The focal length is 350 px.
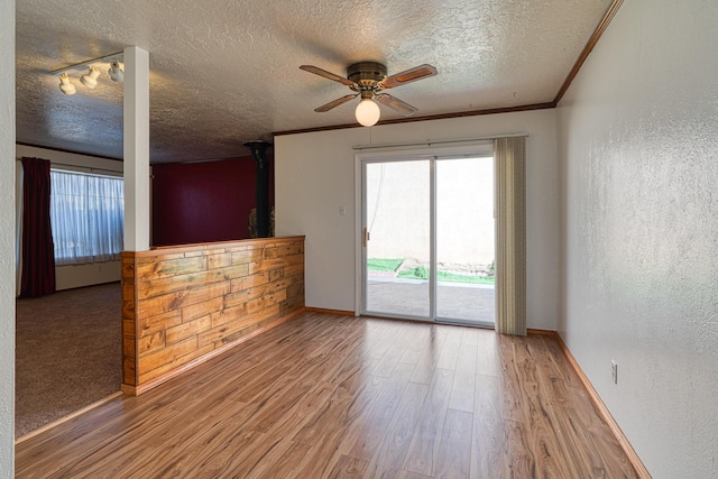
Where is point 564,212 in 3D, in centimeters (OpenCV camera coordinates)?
(189, -25, 326)

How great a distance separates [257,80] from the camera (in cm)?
307

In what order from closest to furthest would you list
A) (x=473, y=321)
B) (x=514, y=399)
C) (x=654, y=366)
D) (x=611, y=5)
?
(x=654, y=366)
(x=611, y=5)
(x=514, y=399)
(x=473, y=321)

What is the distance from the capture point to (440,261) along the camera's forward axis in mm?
4188

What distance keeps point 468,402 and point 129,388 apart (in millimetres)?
2303

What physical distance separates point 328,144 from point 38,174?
4.70 metres

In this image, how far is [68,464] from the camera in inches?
67.6

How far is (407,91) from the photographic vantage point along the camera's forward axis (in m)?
3.33

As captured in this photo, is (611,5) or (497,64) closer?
(611,5)

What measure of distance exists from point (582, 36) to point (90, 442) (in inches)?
150

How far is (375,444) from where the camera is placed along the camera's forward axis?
1877mm

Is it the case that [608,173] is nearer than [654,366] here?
No

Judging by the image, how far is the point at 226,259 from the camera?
10.8ft

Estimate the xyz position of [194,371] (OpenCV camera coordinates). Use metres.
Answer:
(-1.30, 1.05, 2.81)

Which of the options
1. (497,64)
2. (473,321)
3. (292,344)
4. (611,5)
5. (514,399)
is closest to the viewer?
(611,5)

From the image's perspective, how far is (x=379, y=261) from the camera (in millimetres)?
4453

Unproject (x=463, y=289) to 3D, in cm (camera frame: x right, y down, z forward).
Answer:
(141, 68, 474)

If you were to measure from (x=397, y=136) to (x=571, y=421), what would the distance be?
10.7 feet

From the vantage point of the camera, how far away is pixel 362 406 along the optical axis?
2.26m

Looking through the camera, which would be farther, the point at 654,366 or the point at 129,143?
the point at 129,143

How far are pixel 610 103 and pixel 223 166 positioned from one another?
21.1ft

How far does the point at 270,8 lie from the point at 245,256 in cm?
225

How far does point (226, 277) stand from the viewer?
3.31 meters
